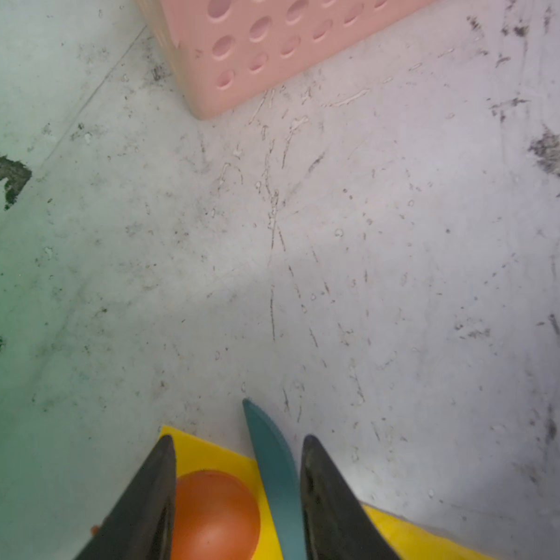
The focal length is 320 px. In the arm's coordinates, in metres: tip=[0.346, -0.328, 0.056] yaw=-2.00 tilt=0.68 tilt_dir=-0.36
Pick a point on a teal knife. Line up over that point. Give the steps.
Teal knife: at (269, 444)
Spot straight below the gripper: (243, 429)
Offset right in the image ≈ 0.010 m
Offset up in the image ≈ -0.005 m
Image right, in the arm's axes = (cos(yaw), sin(yaw)) = (cos(-2.00), sin(-2.00)) = (-0.416, -0.909)
Image up, in the arm's axes = (-sin(yaw), cos(yaw)) = (0.909, -0.416)
Move = offset right * image right + offset up * image up = 0.010 * (-0.416, -0.909) + (-0.005) * (0.909, -0.416) = (-0.009, -0.007) m
Target = tip + move = (0.346, -0.328) + (-0.009, -0.007) = (0.337, -0.335) m
Length of the move = sqrt((-0.009)^2 + (-0.007)^2) = 0.011 m
Lined up before moving (within 0.02 m)? 0.011 < 0.02, so yes
